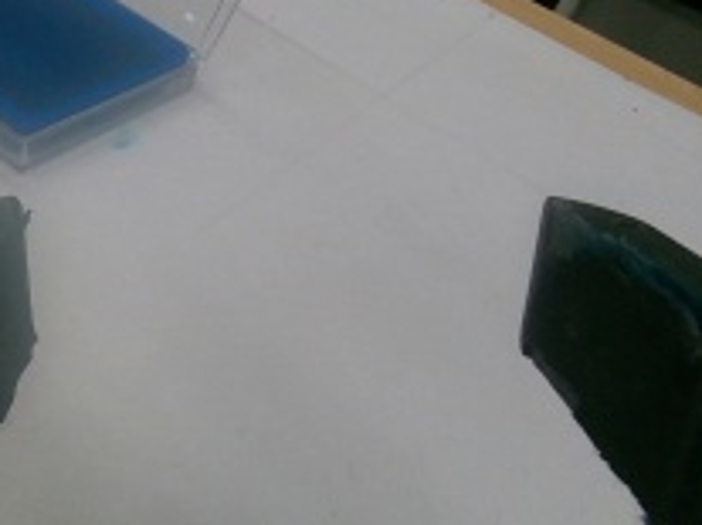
How far from the camera would you say pixel [439, 187] is? A rough figure will do. Tell me briefly.
About 29 cm from the camera.
Depth of pixel [269, 482] from the viewer? A rough figure will do. Tell me briefly.
18 cm from the camera.
From this vantage point, how far off is pixel [113, 72]? A rough figure will do. Tell me briefly.
Its depth is about 25 cm.
Which is further off, pixel [449, 103] or pixel [300, 221]? Tell me briefly.
Farther: pixel [449, 103]
Please estimate how far pixel [113, 72] lies from pixel [269, 482]. A rough figure will do. Tell me briefly.
It's about 15 cm.
